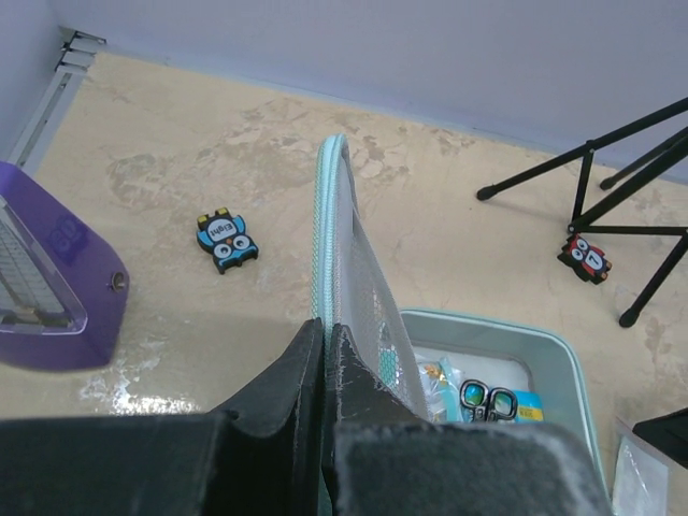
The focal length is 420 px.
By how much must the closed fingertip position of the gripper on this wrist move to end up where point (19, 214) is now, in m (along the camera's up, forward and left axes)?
(0.054, 0.112, 0.199)

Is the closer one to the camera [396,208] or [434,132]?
[396,208]

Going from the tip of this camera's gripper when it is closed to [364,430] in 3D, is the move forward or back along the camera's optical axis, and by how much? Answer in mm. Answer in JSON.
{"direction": "back", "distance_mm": 116}

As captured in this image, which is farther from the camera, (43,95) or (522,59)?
(522,59)

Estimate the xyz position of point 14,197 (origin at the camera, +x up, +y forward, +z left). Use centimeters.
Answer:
(4.0, 25.5, 20.7)

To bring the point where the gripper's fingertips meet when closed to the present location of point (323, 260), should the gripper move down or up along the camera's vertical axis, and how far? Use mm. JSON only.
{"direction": "up", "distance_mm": 25}

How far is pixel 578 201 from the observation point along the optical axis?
0.587 m

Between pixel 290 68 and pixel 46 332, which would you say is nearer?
pixel 46 332

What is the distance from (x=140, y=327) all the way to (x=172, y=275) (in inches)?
2.48

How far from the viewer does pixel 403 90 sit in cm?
64.7

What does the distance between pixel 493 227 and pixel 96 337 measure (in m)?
0.502

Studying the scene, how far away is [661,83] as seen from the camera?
624 millimetres

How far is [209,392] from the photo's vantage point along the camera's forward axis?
15.95 inches

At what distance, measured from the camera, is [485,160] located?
0.660 m

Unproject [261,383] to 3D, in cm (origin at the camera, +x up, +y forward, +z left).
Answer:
(-2.6, 9.0, 1.9)

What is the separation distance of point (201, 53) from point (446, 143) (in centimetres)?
38.8

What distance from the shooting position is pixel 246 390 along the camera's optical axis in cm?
8.7

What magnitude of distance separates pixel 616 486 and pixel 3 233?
617mm

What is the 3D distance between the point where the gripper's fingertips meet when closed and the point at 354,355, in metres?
0.040

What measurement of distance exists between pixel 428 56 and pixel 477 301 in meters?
0.355

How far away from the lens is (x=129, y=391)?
388 millimetres

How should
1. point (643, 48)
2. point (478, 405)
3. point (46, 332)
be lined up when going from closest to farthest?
point (46, 332), point (478, 405), point (643, 48)

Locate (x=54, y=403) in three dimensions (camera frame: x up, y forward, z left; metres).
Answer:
(-0.126, 0.369, 0.264)

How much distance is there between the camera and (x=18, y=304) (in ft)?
1.038

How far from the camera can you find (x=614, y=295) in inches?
23.56

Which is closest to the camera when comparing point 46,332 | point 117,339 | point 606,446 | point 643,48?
point 46,332

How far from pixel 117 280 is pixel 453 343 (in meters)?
0.351
